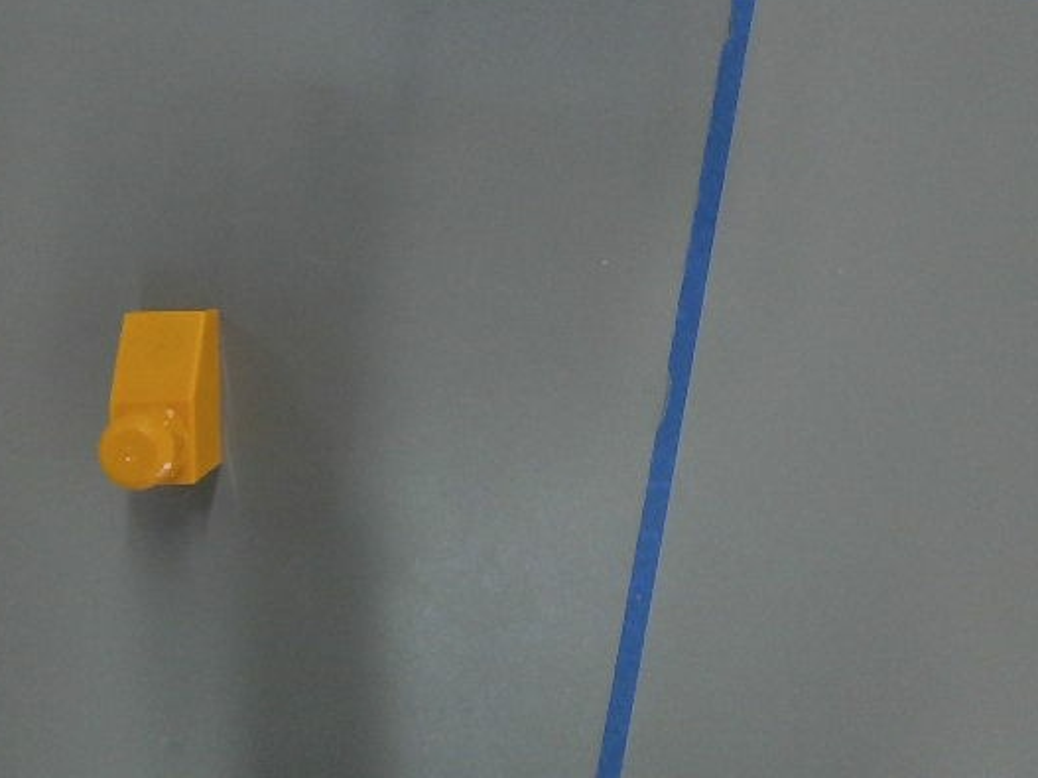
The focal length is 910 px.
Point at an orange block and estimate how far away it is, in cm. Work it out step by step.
Position in the image: (160, 438)
Endpoints: (110, 400), (218, 399)
Apparent span = √((218 - 110)² + (400 - 399)²) = 108 px
Actual span ≈ 4.1 cm
Distance from the camera = focal length · actual span / apparent span = 910 · 4.1 / 108 = 34.5 cm
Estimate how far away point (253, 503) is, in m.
0.377
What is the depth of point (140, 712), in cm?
37.8
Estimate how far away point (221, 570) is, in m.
0.377
